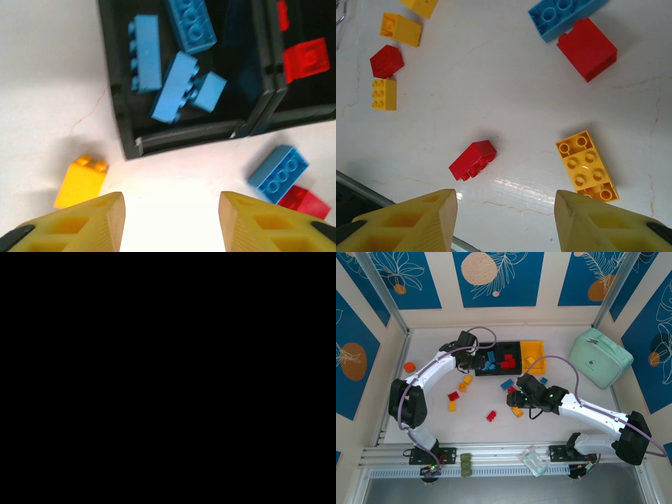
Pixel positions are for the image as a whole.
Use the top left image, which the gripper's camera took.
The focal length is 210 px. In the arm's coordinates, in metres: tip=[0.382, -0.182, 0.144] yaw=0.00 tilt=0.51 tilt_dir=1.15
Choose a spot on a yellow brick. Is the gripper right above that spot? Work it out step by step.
Yellow brick: at (81, 181)
Going straight down, the gripper lands at: (145, 160)
Offset right in the picture: about -0.057 m
Offset up in the picture: about -0.011 m
Picture right, in the arm's axes = (cos(yaw), sin(yaw)) = (cos(0.00), sin(0.00)) = (1.000, 0.000)
Picture up, in the arm's axes = (-sin(yaw), cos(yaw)) = (0.000, 1.000)
Move = offset right * picture right + offset up * picture up = -0.057 * (1.000, 0.000) + (-0.011) * (0.000, 1.000) = (-0.057, -0.011) m
Target = tip + move = (0.382, -0.182) + (-0.057, -0.011) = (0.325, -0.193) m
Length of the move = sqrt((-0.057)^2 + (-0.011)^2) = 0.058 m
Lined up (within 0.02 m)? 0.058 >= 0.02, so no
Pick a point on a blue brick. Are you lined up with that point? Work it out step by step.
Blue brick: at (278, 173)
Going straight down, the gripper lands at: (145, 160)
Offset right in the picture: about 0.143 m
Offset up in the picture: about -0.018 m
Picture right, in the arm's axes = (cos(yaw), sin(yaw)) = (cos(0.00), sin(0.00)) = (1.000, 0.000)
Picture up, in the arm's axes = (-sin(yaw), cos(yaw)) = (0.000, 1.000)
Move = offset right * picture right + offset up * picture up = 0.143 * (1.000, 0.000) + (-0.018) * (0.000, 1.000) = (0.143, -0.018) m
Target = tip + move = (0.382, -0.182) + (0.143, -0.018) = (0.525, -0.200) m
Length of the move = sqrt(0.143^2 + (-0.018)^2) = 0.144 m
Lined up (within 0.02 m)? 0.144 >= 0.02, so no
